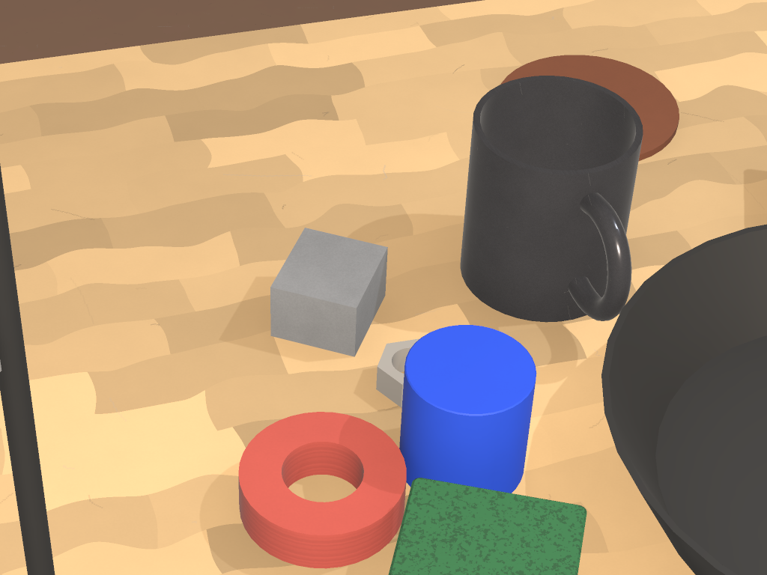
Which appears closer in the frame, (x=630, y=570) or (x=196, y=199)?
(x=630, y=570)

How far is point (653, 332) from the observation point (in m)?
0.72

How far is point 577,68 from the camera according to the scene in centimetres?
91.6

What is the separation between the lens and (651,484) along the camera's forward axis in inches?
26.45

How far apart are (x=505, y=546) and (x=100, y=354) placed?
212 mm

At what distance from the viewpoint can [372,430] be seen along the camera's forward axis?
0.69 metres

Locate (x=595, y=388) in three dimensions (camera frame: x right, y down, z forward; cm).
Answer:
(9.1, 4.3, 73.8)

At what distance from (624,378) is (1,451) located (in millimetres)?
253

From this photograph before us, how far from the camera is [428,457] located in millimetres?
670

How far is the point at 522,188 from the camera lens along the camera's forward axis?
0.72m

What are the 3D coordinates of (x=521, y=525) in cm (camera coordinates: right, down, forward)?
(5.1, 8.8, 63.5)

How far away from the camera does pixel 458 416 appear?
25.56 inches

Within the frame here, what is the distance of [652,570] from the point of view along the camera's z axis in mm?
663

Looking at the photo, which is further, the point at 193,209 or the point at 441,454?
the point at 193,209

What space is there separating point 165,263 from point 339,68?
0.594ft

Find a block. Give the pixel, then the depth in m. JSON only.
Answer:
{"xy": [328, 291], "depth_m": 0.736}

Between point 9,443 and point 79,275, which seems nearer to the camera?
point 9,443

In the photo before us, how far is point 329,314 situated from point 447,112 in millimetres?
192
